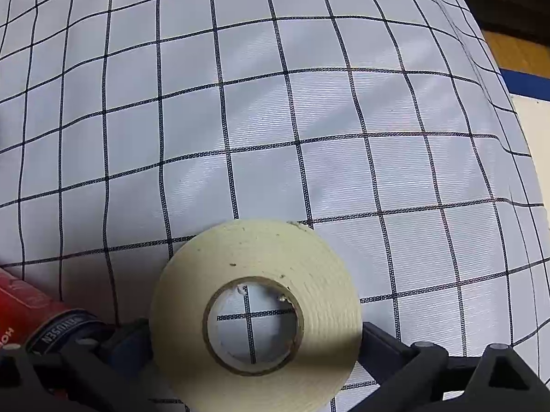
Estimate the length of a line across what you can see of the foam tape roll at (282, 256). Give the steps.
Physical span: about 7.9 cm
Edge pixels: (150, 319), (361, 319)
Apparent span = 361 - 150 = 211 px
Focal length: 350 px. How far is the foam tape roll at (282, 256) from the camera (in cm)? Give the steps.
Distance = focal length * physical span / apparent span = 350 * 7.9 / 211 = 13.1 cm
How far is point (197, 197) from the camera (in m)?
0.167
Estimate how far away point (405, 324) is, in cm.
15.4
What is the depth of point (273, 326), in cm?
16.0
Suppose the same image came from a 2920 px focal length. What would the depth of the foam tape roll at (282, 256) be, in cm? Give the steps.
Distance = focal length * physical span / apparent span = 2920 * 7.9 / 211 = 109.3 cm
